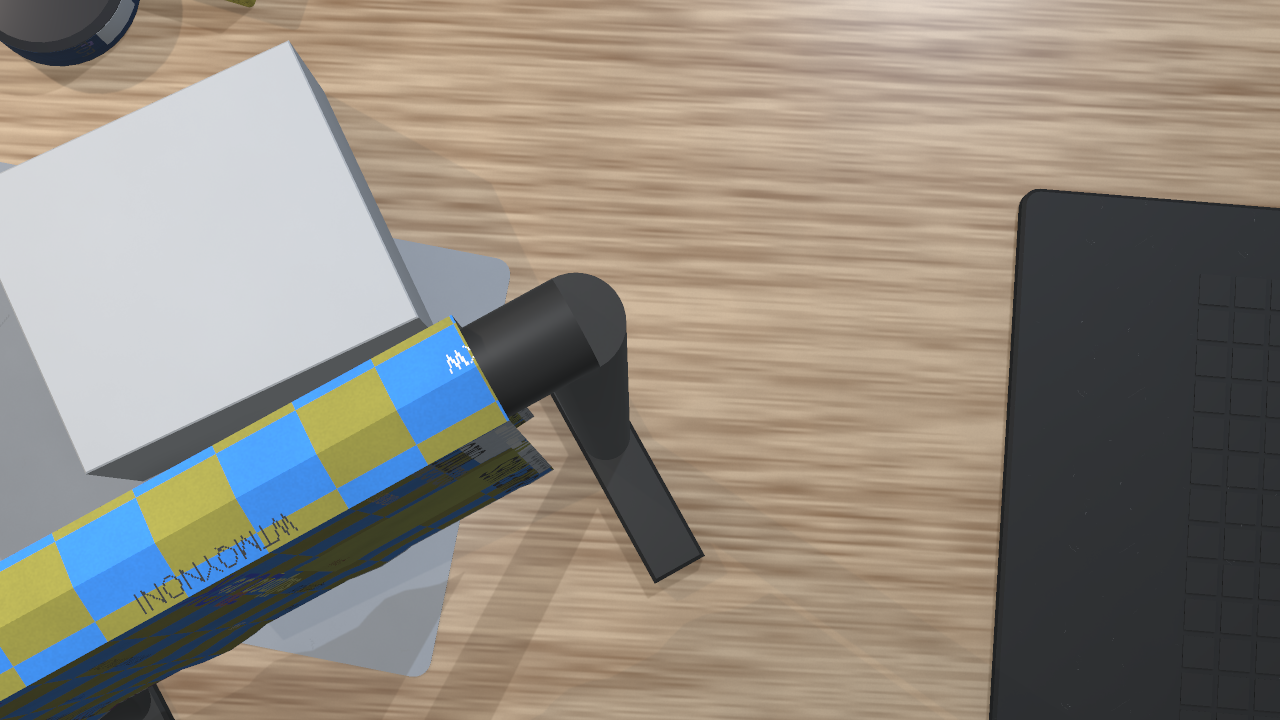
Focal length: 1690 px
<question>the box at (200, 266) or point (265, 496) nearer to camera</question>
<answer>point (265, 496)</answer>
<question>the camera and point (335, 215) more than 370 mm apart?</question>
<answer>yes</answer>
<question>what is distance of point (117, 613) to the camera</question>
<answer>408 mm</answer>
